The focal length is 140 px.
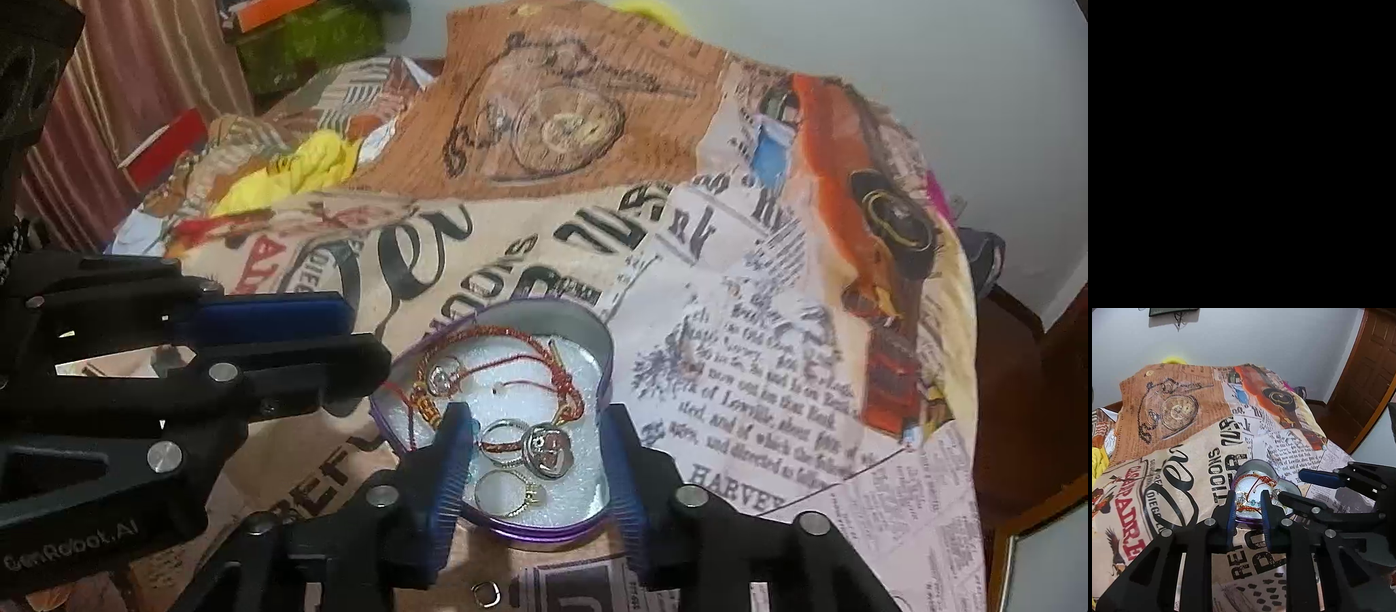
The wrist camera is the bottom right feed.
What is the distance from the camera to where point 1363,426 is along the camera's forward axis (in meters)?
1.299

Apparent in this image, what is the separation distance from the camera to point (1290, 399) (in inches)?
22.61

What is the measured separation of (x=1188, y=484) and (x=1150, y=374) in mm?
444

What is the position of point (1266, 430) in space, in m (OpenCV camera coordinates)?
(0.058, -0.076, 0.363)

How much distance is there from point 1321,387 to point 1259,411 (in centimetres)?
187.2

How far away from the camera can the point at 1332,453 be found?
0.302 m

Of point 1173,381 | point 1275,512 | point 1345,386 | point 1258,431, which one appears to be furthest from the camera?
point 1345,386

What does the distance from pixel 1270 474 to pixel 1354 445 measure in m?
1.225

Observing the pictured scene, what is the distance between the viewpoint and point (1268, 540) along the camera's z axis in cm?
7.3

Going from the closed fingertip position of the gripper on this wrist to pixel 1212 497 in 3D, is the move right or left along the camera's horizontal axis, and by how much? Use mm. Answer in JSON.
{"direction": "left", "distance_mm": 49}

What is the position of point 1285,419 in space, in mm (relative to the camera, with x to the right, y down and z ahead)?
(163, -160, 531)

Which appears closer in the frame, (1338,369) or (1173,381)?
(1173,381)

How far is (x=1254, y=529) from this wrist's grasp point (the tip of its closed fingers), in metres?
0.073

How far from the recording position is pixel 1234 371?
1.984ft

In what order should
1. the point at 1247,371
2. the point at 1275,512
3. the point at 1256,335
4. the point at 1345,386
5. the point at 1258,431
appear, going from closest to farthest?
the point at 1275,512, the point at 1258,431, the point at 1247,371, the point at 1256,335, the point at 1345,386

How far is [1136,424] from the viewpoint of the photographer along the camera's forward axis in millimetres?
352

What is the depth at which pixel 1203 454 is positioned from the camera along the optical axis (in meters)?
0.251

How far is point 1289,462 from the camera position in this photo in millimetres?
260

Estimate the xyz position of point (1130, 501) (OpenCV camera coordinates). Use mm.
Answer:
(-170, 62, 159)

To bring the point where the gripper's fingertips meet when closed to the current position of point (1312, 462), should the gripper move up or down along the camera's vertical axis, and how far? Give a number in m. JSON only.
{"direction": "up", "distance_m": 0.028}

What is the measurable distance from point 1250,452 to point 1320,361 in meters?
1.840

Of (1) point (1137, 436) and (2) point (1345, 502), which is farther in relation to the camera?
(1) point (1137, 436)

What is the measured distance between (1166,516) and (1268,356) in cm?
150.9

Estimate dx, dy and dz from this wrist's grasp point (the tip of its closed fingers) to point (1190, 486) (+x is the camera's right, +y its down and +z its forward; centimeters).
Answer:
(-9.1, 1.0, 8.7)

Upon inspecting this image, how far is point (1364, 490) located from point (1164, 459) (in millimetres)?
361

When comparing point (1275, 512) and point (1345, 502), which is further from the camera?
point (1345, 502)

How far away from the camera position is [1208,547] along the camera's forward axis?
6.4 cm
